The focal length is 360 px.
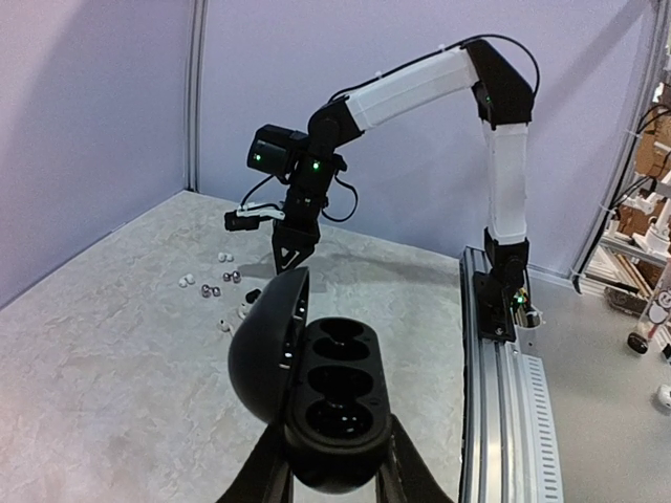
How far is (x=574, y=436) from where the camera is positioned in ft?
1.206

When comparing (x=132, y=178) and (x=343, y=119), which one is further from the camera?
(x=132, y=178)

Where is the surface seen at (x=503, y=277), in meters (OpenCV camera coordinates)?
(0.281, 0.050, 0.541)

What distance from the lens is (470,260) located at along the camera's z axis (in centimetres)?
74.5

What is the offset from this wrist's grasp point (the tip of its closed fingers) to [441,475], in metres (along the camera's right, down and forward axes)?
(0.120, 0.198, 0.233)

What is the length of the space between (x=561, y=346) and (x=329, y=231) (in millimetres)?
529

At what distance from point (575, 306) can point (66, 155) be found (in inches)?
41.59

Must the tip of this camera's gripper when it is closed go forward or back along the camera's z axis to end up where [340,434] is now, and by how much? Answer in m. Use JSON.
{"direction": "back", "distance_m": 0.021}

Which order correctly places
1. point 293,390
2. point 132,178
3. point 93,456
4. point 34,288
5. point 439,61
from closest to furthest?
point 293,390 < point 93,456 < point 439,61 < point 34,288 < point 132,178

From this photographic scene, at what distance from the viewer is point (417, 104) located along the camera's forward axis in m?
0.438

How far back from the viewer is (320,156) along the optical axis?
1.564ft

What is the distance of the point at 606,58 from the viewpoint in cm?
51.3

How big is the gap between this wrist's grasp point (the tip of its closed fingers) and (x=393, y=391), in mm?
369

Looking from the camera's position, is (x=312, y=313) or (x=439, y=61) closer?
(x=439, y=61)

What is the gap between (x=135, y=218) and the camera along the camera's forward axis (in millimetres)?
742

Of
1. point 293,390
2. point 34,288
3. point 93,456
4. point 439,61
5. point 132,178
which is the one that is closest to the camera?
point 293,390

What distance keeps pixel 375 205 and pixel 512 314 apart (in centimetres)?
39.2

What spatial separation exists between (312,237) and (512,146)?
318 millimetres

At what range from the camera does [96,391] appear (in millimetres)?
345

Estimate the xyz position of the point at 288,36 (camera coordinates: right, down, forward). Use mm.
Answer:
(-98, -468, 695)

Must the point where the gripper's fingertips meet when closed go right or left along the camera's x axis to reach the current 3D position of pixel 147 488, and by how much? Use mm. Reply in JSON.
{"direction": "left", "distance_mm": 184}

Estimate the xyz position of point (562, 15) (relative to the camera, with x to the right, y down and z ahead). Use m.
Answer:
(0.460, -0.465, 0.507)

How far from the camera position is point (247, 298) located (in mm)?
544

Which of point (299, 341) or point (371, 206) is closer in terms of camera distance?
point (299, 341)

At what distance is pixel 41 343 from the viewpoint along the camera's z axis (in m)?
0.377

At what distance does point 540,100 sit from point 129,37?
0.839 m

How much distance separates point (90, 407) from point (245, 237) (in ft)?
1.475
